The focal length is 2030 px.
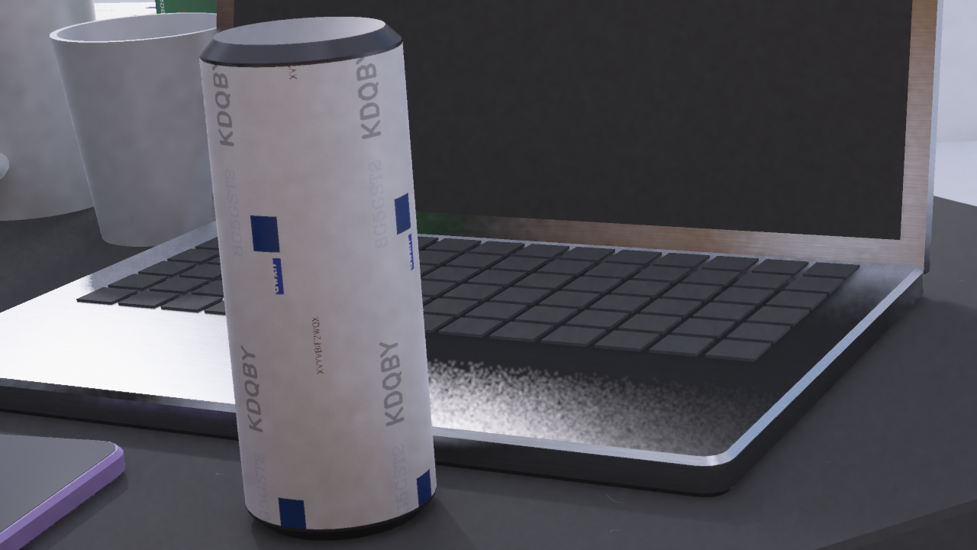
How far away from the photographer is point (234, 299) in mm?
533

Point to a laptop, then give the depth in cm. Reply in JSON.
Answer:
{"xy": [583, 236], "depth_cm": 77.9}

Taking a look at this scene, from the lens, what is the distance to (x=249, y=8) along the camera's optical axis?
0.842 m

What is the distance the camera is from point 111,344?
2.268 feet

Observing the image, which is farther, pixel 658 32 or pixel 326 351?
pixel 658 32

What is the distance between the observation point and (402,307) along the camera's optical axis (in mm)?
534

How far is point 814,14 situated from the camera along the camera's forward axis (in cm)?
73.2

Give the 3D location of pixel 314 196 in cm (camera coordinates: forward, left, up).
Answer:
(51.4, 4.4, 2.0)

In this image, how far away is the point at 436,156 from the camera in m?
0.806

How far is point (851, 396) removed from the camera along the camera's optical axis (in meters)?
0.627

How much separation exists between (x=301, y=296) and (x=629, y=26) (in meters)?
0.282

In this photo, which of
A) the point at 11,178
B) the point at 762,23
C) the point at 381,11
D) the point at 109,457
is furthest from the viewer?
the point at 11,178

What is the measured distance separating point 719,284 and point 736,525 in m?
0.187

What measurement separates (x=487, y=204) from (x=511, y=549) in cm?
28.5

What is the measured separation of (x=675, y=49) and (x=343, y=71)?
272 mm

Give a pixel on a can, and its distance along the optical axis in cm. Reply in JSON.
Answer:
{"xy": [320, 273], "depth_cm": 51.9}

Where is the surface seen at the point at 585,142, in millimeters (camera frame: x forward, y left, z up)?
(776, -37, 51)

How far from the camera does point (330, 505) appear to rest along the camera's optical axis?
53.6 cm

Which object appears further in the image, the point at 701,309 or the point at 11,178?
the point at 11,178
